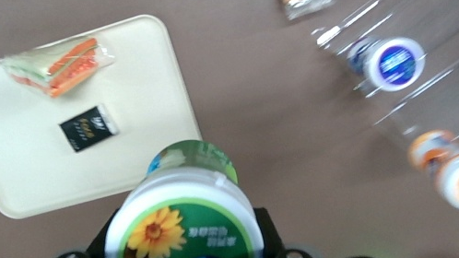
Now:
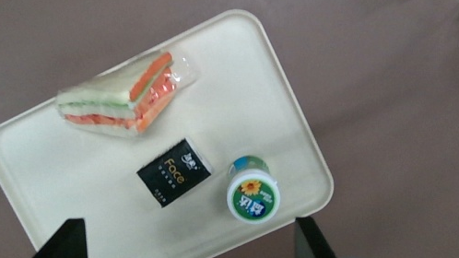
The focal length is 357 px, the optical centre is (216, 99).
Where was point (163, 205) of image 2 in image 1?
[76, 151]
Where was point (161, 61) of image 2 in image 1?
[85, 45]
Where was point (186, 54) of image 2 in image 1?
[108, 42]
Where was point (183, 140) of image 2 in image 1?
[96, 106]
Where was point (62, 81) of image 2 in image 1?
[11, 46]
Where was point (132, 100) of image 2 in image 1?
[50, 74]
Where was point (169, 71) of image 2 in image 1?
[92, 53]
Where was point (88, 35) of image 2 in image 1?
[34, 14]
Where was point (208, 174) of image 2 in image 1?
[111, 134]
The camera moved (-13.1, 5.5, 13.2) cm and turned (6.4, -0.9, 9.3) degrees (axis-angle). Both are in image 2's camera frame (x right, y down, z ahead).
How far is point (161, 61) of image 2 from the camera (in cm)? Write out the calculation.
Match in image 1: (85, 45)
Lens distortion: small
Corrected for the turn = (85, 45) rotated by (-6.4, 0.9, -9.3) degrees = (89, 106)
Disparity in x = 89 - 161 = -72 px
Pixels from centre = 89 - 216 = -127 px
Depth = (focal length * move right - pixels from centre * move ahead) / disparity = (357 * (-13.1) - (-127) * 13.2) / (-72) = (-4676.7 - (-1676.4)) / (-72) = -3000.3 / (-72) = 41.7 cm
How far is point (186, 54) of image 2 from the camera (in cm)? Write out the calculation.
Match in image 1: (108, 42)
Lens distortion: small
Corrected for the turn = (108, 42) rotated by (-6.4, 0.9, -9.3) degrees = (111, 100)
Disparity in x = 111 - 186 = -75 px
Pixels from centre = 111 - 216 = -105 px
Depth = (focal length * move right - pixels from centre * move ahead) / disparity = (357 * (-13.1) - (-105) * 13.2) / (-75) = (-4676.7 - (-1386)) / (-75) = -3290.7 / (-75) = 43.9 cm
